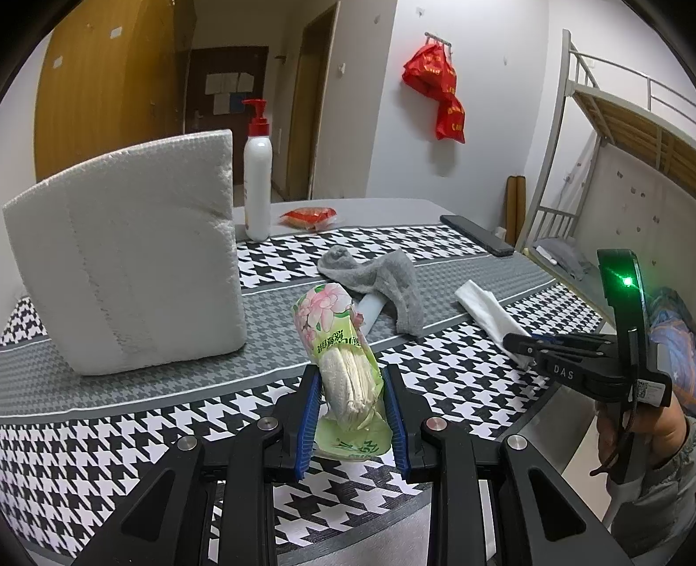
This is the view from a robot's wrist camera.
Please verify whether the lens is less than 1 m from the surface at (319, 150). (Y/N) N.
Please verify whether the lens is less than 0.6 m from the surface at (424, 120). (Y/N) N.
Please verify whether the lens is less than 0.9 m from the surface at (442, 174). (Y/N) N.
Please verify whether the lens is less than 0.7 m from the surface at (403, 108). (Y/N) N.
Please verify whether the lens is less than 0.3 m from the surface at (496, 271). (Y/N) N.
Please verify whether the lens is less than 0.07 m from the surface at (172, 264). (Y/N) N.
